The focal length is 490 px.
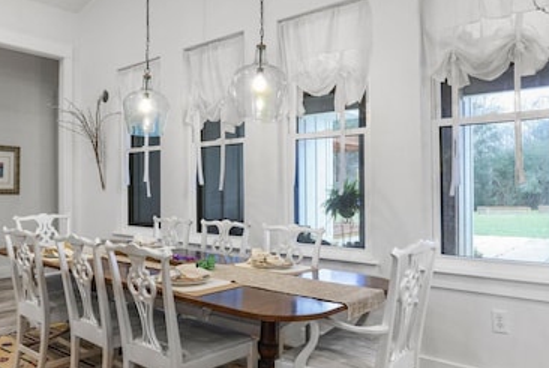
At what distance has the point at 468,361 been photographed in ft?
9.84

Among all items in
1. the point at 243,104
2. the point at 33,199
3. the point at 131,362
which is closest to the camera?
the point at 131,362

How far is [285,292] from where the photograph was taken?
2.36 meters

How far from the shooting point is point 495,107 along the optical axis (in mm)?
3046

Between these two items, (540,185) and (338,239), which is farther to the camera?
(338,239)

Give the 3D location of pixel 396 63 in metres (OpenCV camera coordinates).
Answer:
(0.79, -0.78, 3.28)

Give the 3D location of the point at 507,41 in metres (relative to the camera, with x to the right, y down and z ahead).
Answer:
(1.33, -0.81, 2.90)

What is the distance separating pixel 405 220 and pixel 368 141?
609mm

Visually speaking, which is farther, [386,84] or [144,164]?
[144,164]

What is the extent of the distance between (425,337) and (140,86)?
3.70 metres

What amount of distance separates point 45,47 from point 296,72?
335 cm

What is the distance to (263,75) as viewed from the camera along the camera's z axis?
2.77 m

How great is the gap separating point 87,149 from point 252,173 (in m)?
2.62

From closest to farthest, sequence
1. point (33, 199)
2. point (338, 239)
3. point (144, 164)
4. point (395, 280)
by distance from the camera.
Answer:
point (395, 280)
point (338, 239)
point (144, 164)
point (33, 199)

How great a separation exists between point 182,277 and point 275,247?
1571 millimetres

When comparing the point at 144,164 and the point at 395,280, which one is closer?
the point at 395,280

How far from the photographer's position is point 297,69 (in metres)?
3.81

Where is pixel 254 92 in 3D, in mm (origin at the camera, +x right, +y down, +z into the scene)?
(-119, -514, 2782)

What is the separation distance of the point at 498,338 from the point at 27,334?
11.5 ft

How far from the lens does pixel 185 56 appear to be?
4.64m

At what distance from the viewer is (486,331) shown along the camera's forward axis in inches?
116

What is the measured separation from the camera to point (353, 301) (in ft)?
7.23

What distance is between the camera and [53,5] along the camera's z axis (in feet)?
18.4
